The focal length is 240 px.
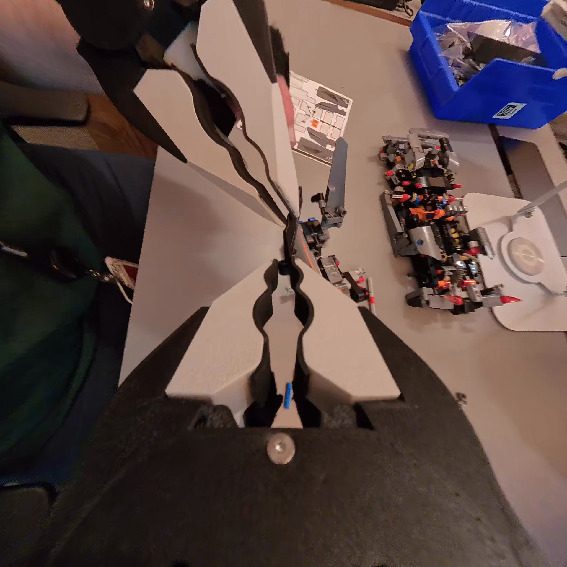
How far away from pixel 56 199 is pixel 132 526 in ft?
0.918

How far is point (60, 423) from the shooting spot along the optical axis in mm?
256

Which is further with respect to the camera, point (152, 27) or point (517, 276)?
point (517, 276)

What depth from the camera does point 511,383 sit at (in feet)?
1.006

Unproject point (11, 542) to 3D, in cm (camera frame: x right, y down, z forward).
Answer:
(-24.4, 23.2, 21.3)

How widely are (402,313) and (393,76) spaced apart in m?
0.457

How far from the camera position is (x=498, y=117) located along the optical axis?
0.452 metres

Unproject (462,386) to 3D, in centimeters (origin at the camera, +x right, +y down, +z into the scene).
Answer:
(21.9, 12.6, 29.1)

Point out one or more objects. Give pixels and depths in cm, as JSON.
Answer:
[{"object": "thin black lego panel", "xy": [291, 236], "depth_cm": 15.0}, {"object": "small grey sub-assembly", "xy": [325, 260], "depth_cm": 26.8}, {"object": "sticker sheet", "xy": [322, 116], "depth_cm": 37.9}, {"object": "upright grey panel", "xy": [337, 178], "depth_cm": 25.0}, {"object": "large car chassis", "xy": [435, 233], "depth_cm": 31.0}, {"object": "blue bin", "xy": [490, 76], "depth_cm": 36.4}]

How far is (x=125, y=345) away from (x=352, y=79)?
0.539 m

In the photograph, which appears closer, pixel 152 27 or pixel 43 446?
pixel 152 27

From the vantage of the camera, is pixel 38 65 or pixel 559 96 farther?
pixel 559 96

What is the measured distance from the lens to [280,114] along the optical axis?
120mm

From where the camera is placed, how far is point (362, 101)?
410 mm

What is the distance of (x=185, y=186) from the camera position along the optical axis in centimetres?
29.3

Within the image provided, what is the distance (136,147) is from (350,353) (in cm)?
83.8

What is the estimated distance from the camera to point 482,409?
11.31 inches

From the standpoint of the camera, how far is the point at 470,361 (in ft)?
0.999
